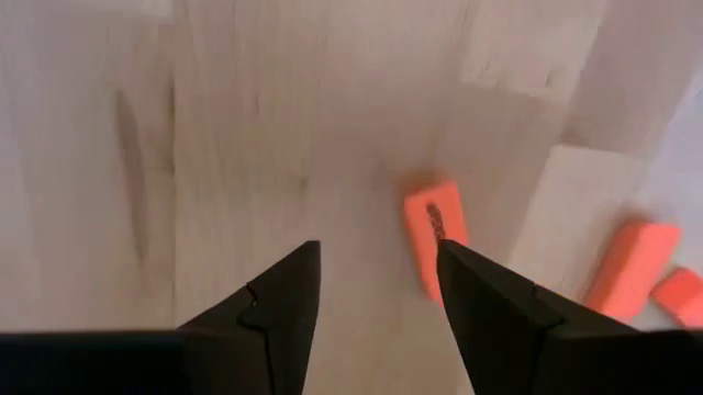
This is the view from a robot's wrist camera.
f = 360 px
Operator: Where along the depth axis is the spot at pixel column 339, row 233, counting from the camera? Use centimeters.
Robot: 14.0 cm
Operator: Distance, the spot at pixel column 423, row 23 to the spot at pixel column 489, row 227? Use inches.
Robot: 3.3 in
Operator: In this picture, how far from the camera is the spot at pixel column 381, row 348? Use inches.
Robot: 6.6 in
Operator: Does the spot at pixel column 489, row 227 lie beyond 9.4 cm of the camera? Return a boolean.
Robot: true
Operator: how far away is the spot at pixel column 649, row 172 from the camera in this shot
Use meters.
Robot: 0.149 m
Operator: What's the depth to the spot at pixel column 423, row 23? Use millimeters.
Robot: 115 mm
